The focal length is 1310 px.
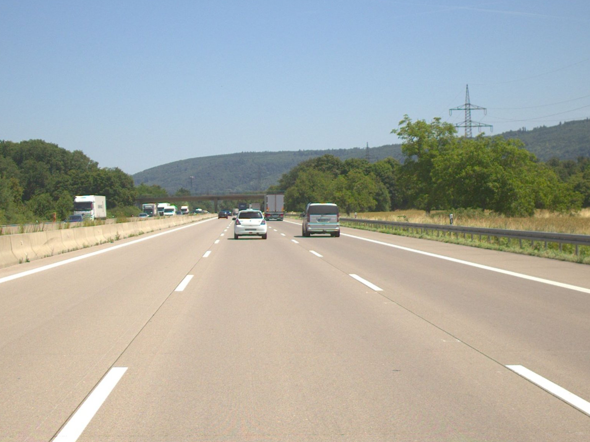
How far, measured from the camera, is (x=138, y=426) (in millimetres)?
9295

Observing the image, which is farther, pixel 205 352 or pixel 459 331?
pixel 459 331

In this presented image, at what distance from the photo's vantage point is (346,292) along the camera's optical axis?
2356 centimetres

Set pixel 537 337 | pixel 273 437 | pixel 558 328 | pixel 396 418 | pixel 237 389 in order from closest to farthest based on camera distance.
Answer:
pixel 273 437 → pixel 396 418 → pixel 237 389 → pixel 537 337 → pixel 558 328

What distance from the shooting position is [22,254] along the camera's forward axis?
36.5 metres

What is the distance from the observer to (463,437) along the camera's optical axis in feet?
29.0

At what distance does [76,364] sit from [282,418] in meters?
3.97

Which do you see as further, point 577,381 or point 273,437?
point 577,381

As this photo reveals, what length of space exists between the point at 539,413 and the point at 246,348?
16.8 feet

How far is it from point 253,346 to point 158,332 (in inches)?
77.5

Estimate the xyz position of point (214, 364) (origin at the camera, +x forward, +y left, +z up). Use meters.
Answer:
(12.94, 0.80, -1.41)

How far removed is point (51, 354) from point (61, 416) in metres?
4.33

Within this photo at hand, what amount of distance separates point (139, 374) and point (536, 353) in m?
4.39

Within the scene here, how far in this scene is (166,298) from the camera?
72.8 feet

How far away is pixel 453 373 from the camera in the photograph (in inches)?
481

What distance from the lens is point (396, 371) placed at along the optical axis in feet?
40.4

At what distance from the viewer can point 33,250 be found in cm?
3829

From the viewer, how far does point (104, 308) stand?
2002cm

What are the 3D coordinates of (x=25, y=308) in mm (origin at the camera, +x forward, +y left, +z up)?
(19794, 4084, -1326)

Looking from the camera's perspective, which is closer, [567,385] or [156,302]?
[567,385]

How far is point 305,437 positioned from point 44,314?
10.8 metres

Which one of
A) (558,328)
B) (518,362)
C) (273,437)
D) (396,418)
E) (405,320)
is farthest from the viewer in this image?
(405,320)

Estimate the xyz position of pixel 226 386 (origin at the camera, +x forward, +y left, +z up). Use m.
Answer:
(11.42, 0.60, -1.43)
